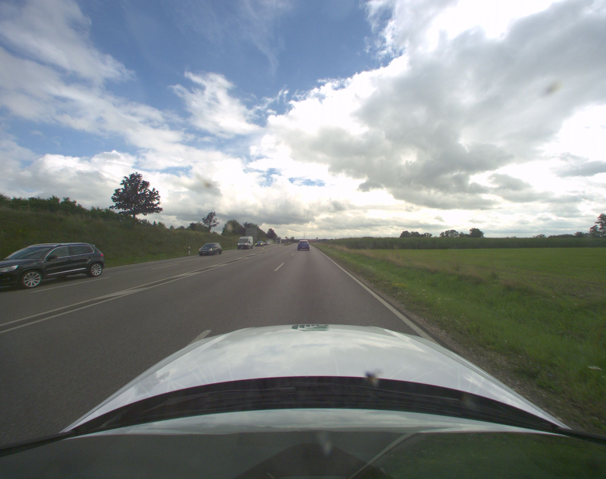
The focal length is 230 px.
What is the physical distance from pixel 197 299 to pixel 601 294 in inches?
402

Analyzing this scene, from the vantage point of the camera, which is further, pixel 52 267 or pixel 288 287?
pixel 52 267

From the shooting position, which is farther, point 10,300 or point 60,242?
point 60,242

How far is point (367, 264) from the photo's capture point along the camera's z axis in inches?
599

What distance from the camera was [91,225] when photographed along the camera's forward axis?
2305cm

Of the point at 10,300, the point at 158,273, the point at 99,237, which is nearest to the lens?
the point at 10,300

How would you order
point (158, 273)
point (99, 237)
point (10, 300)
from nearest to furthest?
point (10, 300)
point (158, 273)
point (99, 237)

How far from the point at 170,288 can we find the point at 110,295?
5.10 ft

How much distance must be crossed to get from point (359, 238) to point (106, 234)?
38.8m

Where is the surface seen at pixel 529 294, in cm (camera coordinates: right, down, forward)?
(569, 143, 579)

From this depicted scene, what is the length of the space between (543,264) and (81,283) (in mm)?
22506

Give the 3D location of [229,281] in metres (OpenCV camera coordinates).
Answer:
(-3.01, 1.65, 8.75)

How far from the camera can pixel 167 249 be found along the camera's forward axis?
2885 cm

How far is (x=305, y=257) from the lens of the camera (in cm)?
2098

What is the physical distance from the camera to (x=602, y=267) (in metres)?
11.7

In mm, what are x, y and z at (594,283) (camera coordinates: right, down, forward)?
(8911, 1390, 7036)

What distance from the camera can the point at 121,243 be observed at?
22959mm

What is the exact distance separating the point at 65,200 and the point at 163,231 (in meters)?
10.9

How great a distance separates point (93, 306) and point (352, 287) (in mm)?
7040

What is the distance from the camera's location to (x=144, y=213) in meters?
29.1

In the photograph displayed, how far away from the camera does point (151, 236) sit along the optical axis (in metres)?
29.9

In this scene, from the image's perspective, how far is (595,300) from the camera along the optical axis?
4.64m
